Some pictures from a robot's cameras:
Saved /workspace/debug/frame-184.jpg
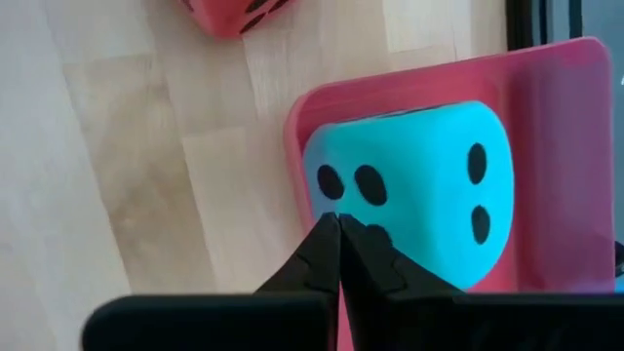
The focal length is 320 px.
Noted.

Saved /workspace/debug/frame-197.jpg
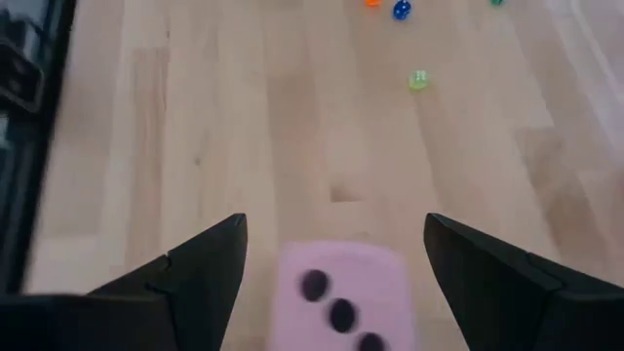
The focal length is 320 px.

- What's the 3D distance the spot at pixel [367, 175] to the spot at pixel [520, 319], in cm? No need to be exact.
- Roughly 21 centimeters
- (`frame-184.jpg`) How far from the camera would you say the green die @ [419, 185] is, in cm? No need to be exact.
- Roughly 13 centimeters
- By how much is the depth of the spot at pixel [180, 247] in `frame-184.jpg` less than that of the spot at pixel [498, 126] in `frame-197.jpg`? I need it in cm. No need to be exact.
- 12 centimeters
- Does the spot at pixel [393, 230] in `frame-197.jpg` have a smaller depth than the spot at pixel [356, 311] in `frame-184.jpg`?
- No
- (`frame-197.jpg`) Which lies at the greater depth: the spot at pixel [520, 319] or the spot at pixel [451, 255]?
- The spot at pixel [451, 255]
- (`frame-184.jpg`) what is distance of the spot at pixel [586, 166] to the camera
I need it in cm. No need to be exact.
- Roughly 21 centimeters
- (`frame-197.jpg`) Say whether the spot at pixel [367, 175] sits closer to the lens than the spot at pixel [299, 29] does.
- Yes
